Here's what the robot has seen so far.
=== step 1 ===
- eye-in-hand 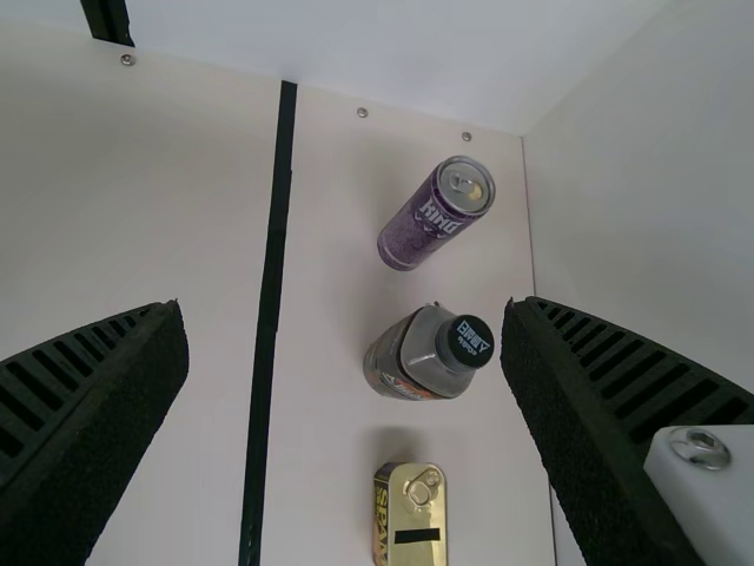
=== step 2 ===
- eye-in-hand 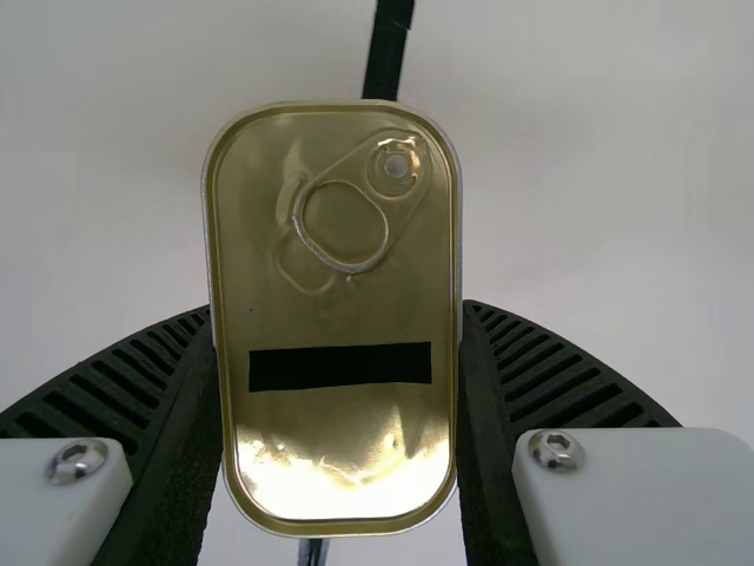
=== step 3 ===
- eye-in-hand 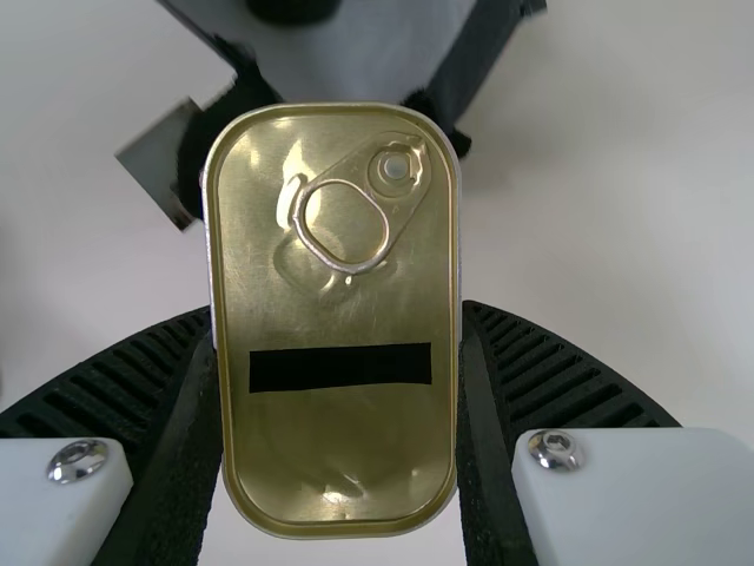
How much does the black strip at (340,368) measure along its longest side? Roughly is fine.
roughly 4 cm
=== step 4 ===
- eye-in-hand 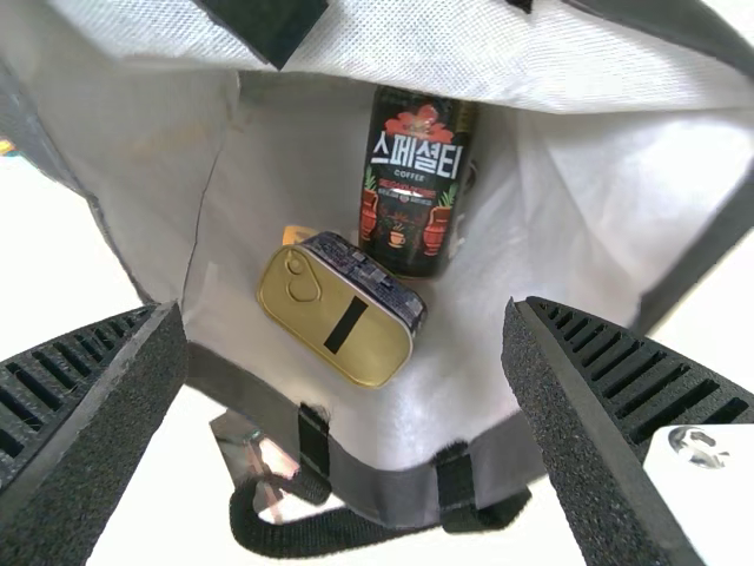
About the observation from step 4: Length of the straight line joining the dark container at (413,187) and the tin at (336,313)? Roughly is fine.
roughly 9 cm
